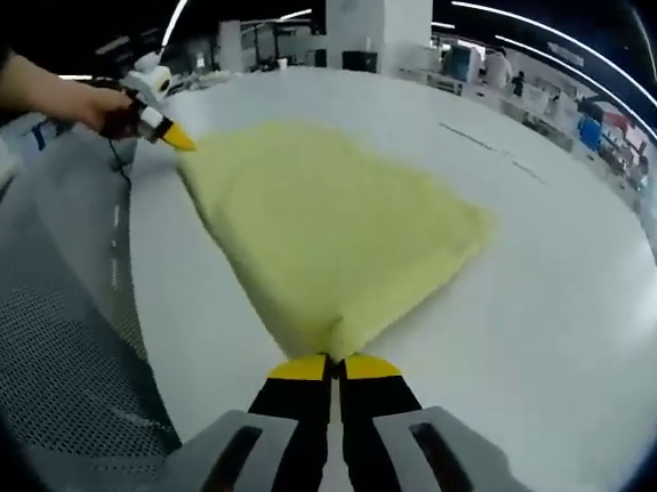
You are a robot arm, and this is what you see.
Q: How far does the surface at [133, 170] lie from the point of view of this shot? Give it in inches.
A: 13.0
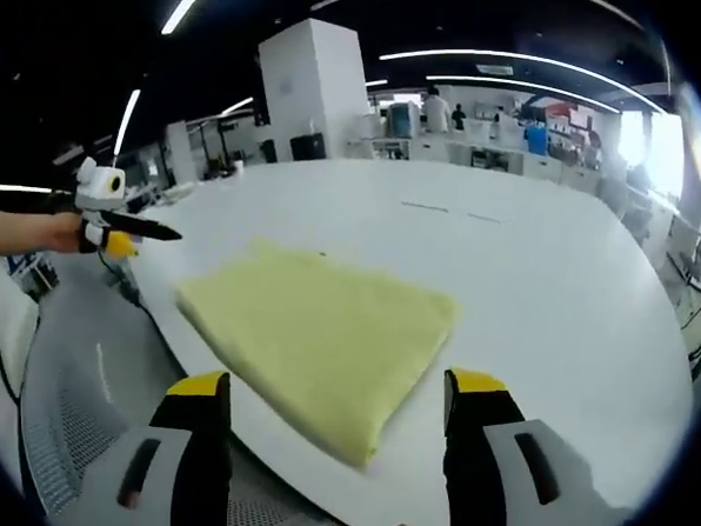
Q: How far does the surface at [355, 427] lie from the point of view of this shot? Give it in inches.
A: 6.8
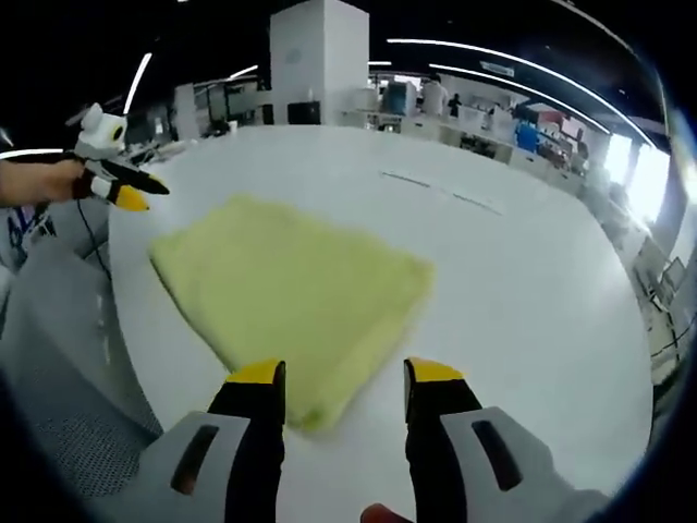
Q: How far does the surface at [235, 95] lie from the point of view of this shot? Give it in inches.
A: 237.1
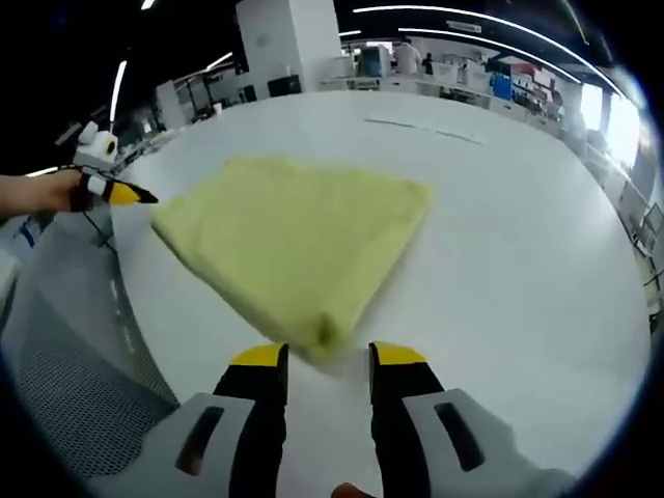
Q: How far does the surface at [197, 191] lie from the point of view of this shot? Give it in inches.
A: 12.8
